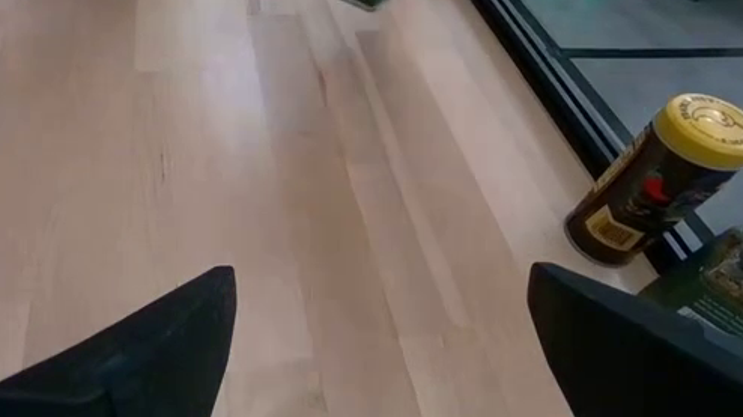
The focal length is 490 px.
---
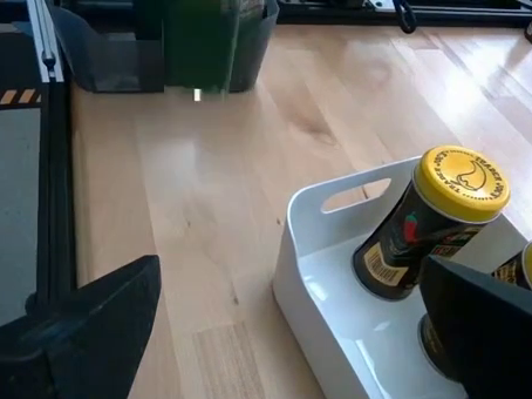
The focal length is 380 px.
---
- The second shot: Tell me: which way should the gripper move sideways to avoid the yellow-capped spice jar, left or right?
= left
